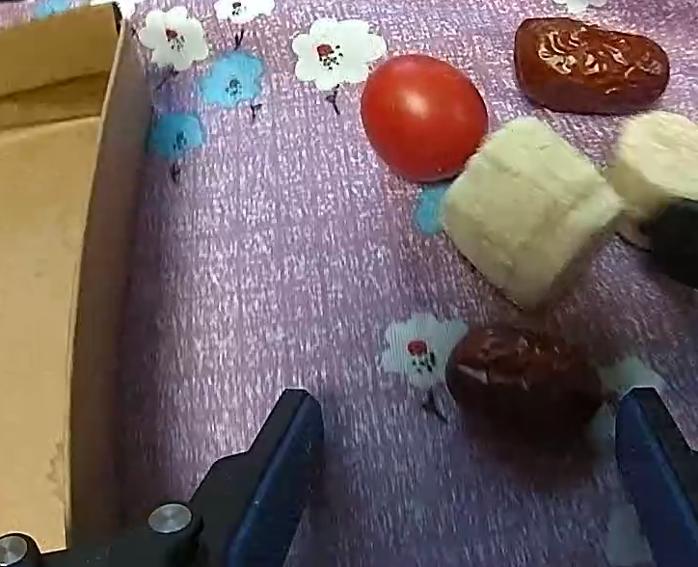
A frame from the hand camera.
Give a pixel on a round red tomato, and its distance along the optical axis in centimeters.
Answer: column 421, row 116, 13 centimetres
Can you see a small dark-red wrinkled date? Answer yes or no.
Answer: Yes
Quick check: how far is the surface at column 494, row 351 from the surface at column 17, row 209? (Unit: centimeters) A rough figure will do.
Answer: 14
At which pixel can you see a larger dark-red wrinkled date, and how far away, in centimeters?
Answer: column 588, row 64, 14 centimetres
